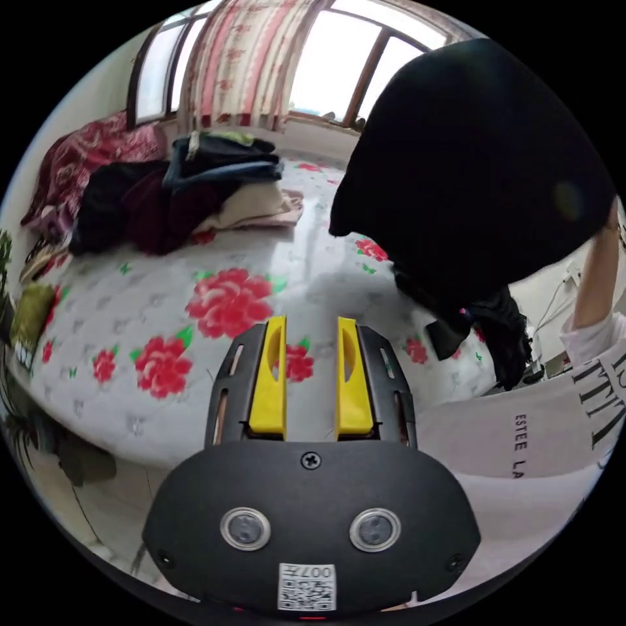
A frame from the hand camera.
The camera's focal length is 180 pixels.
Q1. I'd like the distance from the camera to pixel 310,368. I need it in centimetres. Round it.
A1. Depth: 37 centimetres.

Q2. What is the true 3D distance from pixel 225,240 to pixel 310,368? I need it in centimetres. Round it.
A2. ~48 centimetres

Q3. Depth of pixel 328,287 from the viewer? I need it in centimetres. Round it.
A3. It's 51 centimetres away.

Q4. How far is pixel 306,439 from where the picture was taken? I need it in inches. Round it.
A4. Maybe 12 inches.

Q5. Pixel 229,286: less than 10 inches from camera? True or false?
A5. False.

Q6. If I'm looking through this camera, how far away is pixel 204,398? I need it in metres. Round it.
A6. Pixel 204,398 sits about 0.29 metres away.

